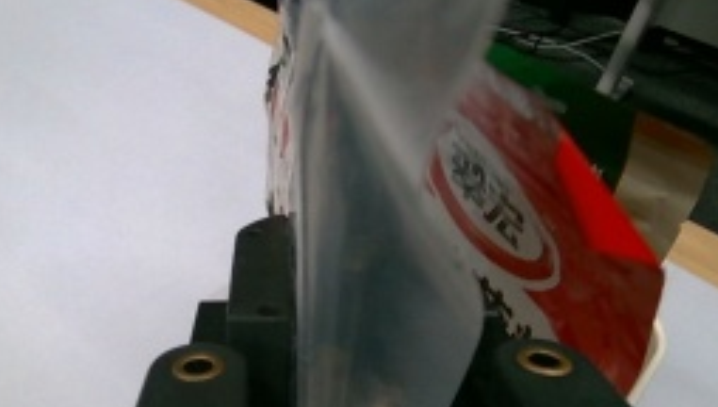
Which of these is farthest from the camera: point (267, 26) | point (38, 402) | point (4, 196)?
point (267, 26)

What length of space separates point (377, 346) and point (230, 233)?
0.338 m

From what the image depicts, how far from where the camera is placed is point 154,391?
6.6 cm

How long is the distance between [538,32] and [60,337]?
2.025 metres

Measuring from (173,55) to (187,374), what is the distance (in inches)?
20.18

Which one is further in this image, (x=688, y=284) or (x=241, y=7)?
(x=241, y=7)

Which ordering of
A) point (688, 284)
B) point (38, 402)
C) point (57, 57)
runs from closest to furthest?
point (38, 402)
point (688, 284)
point (57, 57)

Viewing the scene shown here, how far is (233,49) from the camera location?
1.824 ft

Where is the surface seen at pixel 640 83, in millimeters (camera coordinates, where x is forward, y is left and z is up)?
(1947, -823, 355)

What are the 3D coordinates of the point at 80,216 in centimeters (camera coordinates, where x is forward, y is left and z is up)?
(38.6, 18.4, -0.8)

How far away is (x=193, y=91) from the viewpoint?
50.1cm

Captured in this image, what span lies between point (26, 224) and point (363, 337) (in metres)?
0.373

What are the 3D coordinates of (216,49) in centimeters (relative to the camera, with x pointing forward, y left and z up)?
(55.3, 13.1, 14.0)

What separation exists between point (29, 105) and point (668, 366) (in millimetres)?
478

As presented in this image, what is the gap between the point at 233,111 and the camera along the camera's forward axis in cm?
49.1

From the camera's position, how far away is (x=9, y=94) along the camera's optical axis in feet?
1.533

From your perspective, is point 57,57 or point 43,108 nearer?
point 43,108

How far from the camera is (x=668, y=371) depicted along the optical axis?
14.83 inches

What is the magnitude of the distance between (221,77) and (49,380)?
0.299 meters

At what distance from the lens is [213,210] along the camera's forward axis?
41.0 cm

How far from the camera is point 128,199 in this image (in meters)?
0.404

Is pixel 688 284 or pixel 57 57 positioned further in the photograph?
pixel 57 57

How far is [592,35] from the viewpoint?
2117 millimetres
